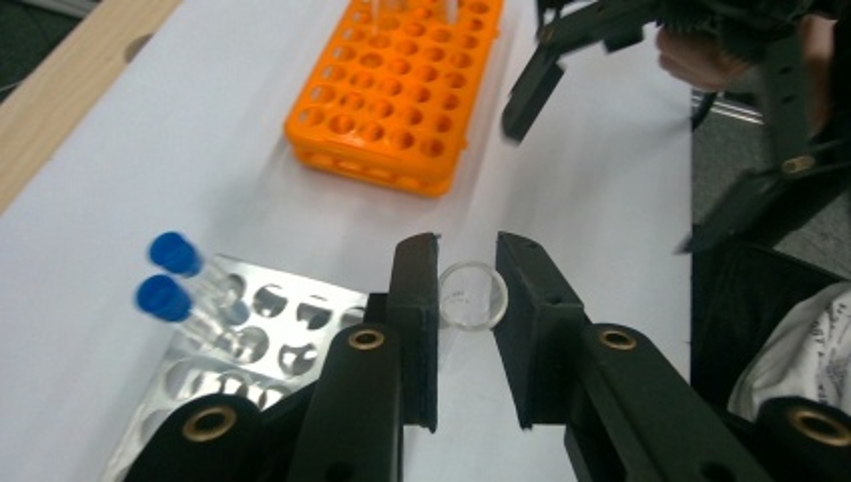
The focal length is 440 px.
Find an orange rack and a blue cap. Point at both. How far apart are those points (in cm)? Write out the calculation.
Orange rack: at (380, 115), depth ≈ 32.4 cm
Blue cap: at (163, 302), depth ≈ 17.0 cm
Gap in the image plane ≈ 13.6 cm
Depth gap = 32.4 - 17.0 = 15.4 cm
Straight-line distance = sqrt(gap in the image plane^2 + depth gap^2) = sqrt(13.6^2 + 15.4^2) = 20.5 cm
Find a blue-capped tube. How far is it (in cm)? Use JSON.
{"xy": [173, 254], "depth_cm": 18.1}
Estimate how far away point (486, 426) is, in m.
0.272
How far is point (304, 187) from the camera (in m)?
0.339
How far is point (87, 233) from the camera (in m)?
0.313
